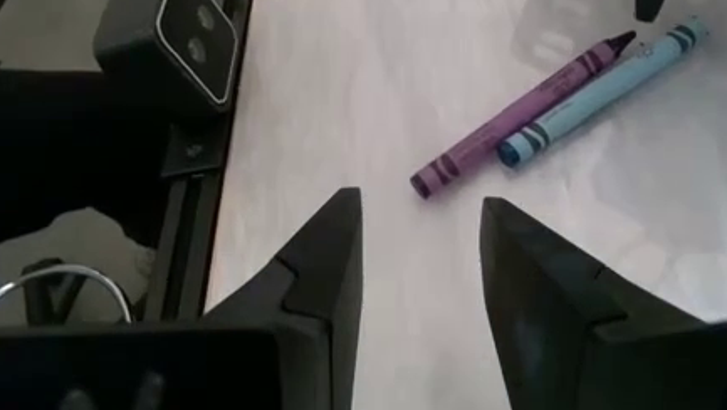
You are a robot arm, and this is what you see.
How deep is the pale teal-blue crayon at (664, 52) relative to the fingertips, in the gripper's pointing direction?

Estimated 83 millimeters.

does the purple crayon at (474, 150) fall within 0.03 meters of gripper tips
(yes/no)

no

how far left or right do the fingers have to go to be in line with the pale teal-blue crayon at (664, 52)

Around 88 millimeters right.

